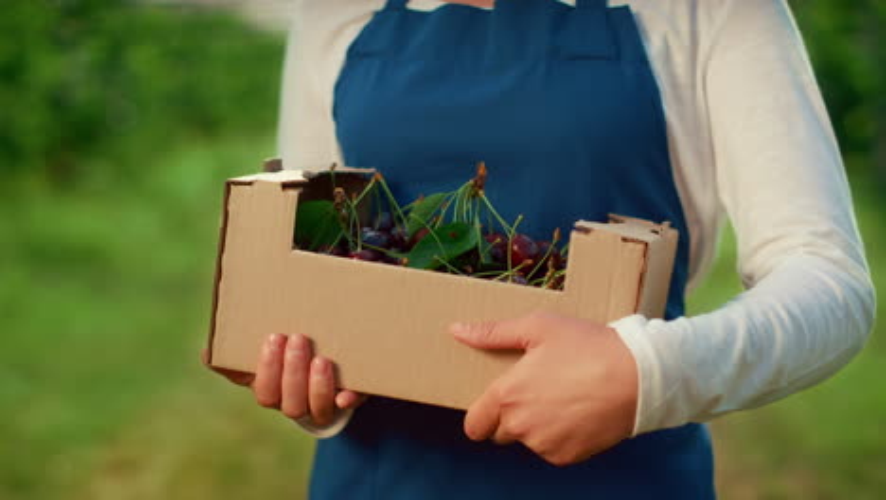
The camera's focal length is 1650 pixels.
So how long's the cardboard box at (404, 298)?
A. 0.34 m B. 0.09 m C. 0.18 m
A
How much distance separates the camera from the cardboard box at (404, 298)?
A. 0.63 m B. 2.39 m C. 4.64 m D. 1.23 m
D
